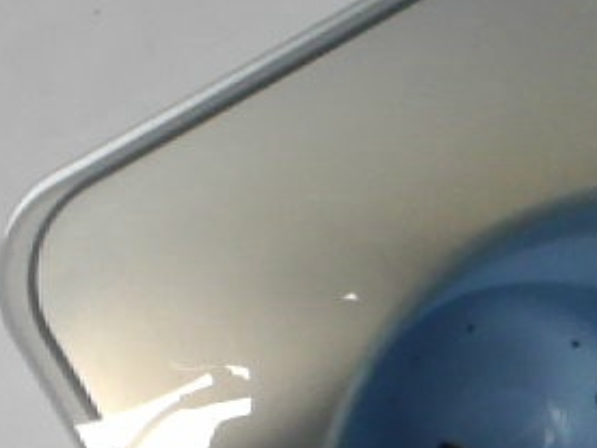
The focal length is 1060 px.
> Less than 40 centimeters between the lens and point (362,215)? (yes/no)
yes
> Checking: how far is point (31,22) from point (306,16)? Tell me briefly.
Straight line: 5.9 centimeters.
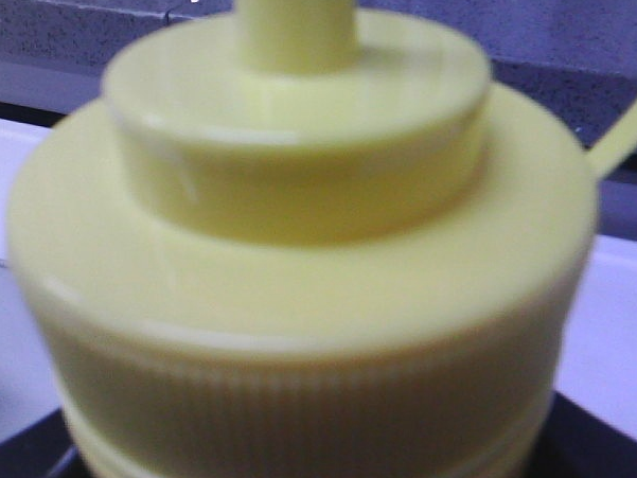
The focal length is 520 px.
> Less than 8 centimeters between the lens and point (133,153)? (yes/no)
yes
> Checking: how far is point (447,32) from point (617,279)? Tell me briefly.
Straight line: 25.7 centimeters.
